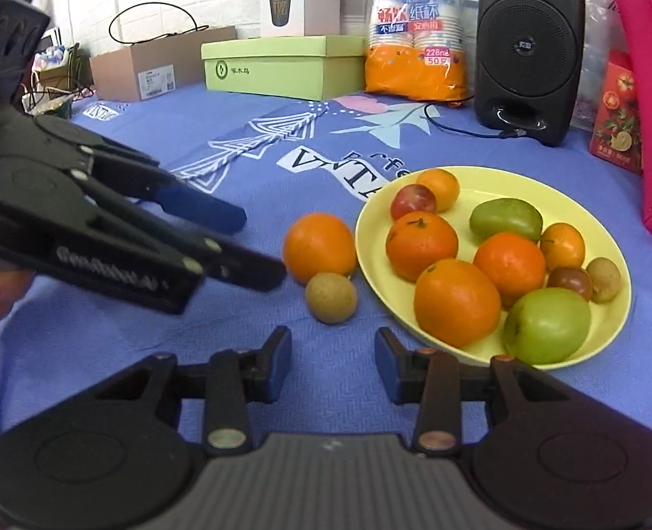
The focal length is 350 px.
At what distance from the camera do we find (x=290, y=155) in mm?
337

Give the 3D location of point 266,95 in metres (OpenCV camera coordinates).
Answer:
(-0.094, -0.264, 0.514)

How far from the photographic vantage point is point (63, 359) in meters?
0.16

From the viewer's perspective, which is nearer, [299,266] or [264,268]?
[264,268]

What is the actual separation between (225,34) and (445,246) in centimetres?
75.5

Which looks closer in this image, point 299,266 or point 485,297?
point 485,297

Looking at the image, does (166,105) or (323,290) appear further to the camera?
(166,105)

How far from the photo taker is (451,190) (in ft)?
0.80

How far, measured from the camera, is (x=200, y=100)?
54.0 centimetres

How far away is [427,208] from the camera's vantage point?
0.23 meters

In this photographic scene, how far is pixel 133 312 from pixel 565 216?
12.29 inches

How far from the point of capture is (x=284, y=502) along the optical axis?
44mm

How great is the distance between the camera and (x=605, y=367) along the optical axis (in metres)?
0.15

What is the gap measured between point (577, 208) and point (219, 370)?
0.27 m

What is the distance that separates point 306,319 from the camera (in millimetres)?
192

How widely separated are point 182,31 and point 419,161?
2.857ft

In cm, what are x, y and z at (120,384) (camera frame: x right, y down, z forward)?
(-4.9, 2.9, 7.2)

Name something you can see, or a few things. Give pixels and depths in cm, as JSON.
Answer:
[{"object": "small brown fruit", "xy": [331, 298], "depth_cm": 17.6}]
